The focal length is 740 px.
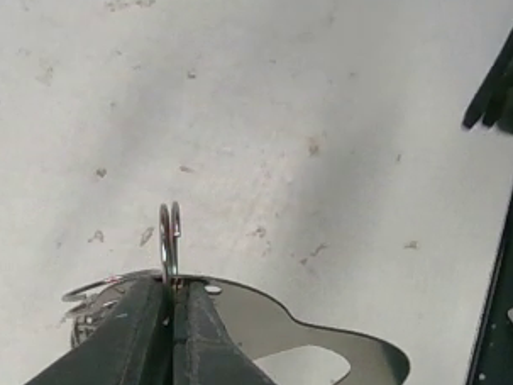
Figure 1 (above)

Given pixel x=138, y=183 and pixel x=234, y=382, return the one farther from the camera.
pixel x=138, y=183
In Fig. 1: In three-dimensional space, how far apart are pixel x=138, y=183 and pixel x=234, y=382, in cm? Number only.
28.4
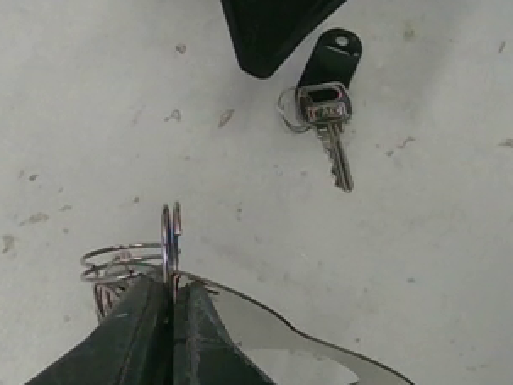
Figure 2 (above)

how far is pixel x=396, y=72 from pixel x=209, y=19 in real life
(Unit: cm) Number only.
9.4
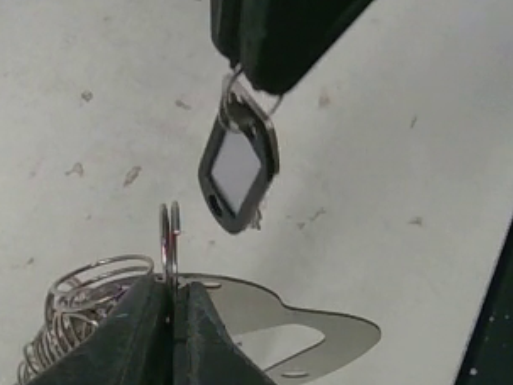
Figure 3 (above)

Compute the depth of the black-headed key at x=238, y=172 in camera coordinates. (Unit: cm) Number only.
18.1
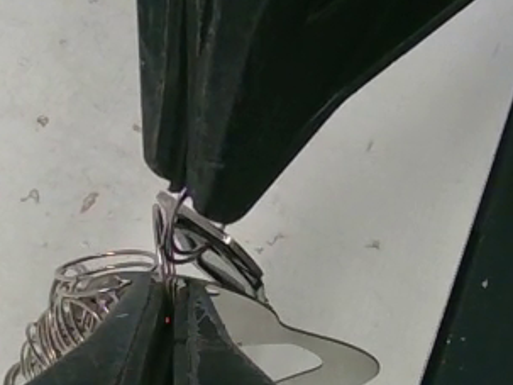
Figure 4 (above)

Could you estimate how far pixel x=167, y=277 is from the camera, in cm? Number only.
14.2
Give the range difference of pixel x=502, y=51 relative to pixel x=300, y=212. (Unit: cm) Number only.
6.6
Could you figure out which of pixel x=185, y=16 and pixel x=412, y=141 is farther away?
pixel x=412, y=141
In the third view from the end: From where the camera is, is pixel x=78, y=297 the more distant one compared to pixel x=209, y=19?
No
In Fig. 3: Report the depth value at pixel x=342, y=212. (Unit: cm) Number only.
32.3
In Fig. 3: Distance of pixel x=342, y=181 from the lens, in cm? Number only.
32.9
